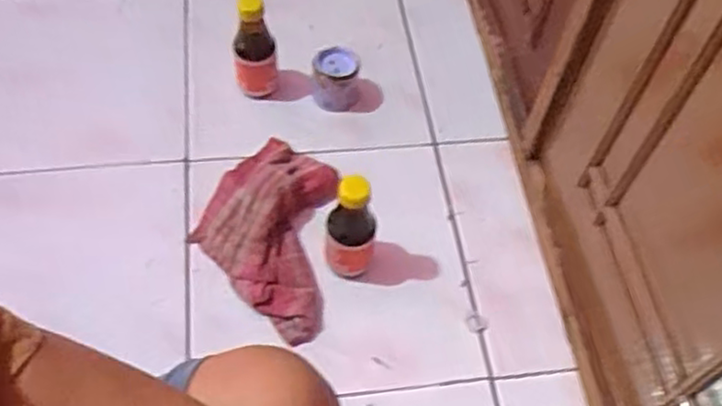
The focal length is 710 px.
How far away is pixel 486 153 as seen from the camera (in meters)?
0.912

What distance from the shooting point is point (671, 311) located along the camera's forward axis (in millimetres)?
795

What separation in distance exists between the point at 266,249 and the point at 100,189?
0.827ft

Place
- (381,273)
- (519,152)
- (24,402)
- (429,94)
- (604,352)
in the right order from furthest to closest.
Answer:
(429,94), (519,152), (381,273), (604,352), (24,402)

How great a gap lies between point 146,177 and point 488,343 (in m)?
0.460

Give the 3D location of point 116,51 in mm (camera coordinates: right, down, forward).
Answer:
(-393, -243, 1141)

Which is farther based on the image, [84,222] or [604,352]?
[84,222]

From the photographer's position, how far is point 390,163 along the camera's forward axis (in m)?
0.899

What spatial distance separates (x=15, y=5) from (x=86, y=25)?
0.355 feet

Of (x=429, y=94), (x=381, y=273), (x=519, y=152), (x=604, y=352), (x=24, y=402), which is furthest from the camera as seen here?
(x=429, y=94)

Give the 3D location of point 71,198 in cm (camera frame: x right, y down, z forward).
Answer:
(-35.9, -0.5, 88.0)

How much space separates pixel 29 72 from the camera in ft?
3.676

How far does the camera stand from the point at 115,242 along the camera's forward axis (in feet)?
2.764

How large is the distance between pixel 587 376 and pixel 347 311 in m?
0.259

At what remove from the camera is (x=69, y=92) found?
112.5 centimetres

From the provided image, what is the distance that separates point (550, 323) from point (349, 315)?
0.218 meters

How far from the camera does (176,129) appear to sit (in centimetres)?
111.9

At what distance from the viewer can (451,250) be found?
32.33 inches

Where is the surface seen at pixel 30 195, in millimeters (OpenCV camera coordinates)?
(-409, -10, 880)

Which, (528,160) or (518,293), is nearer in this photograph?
(518,293)

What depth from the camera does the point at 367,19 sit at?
1056 millimetres

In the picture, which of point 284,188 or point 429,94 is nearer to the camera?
point 284,188

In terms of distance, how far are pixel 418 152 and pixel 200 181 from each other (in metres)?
0.274
